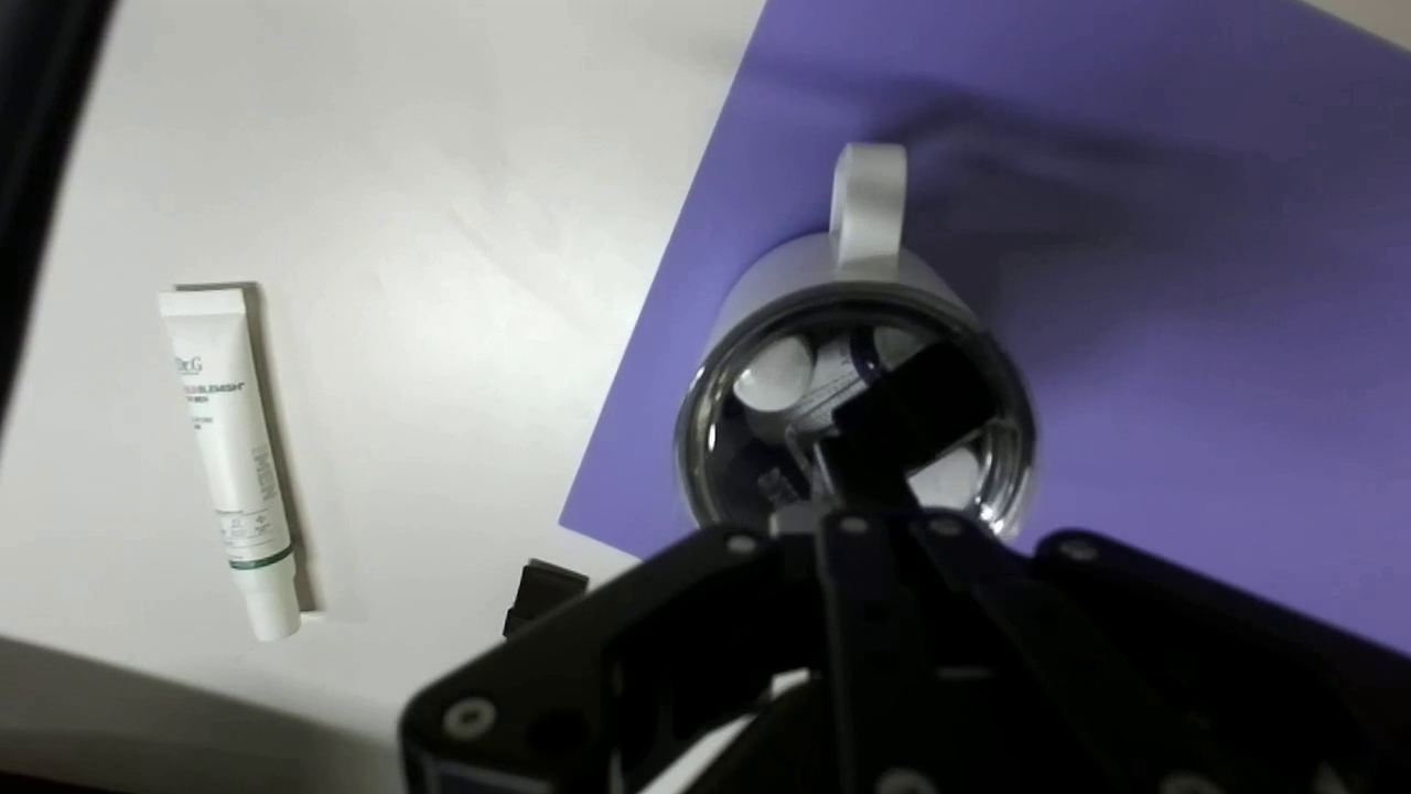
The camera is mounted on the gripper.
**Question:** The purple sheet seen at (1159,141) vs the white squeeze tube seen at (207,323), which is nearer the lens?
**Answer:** purple sheet

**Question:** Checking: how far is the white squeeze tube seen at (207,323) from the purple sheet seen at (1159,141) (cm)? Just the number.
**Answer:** 33.3

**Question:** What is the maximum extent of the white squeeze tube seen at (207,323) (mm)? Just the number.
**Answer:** 142

